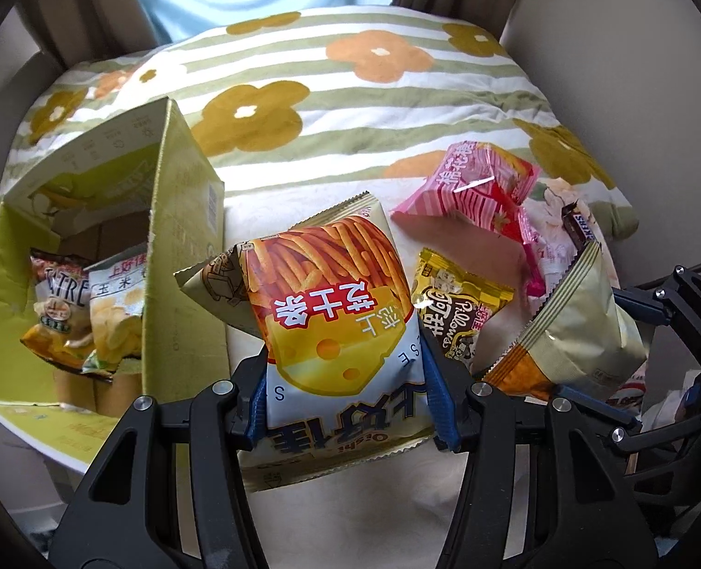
Question: Not the pixel distance, the real one: how far is the pink striped bag @ (474, 188) from the orange cheese-stick snack bag @ (335, 312), in millimeters? Tell me briefly.
Answer: Approximately 174 millimetres.

Question: depth of the open yellow-green carton @ (167, 318)
(Unit: millimeters) Tell me briefly.
Answer: I'd say 122 millimetres.

Question: Give the depth of the pink striped bag @ (474, 188) relative to the camera. (Unit: millimeters) Tell me briefly.
Answer: I'd say 204 millimetres.

Question: What's the camera's distance to the orange cheese-stick snack bag @ (335, 312), in millimeters? Tell me briefly.
Answer: 95 millimetres, roughly.

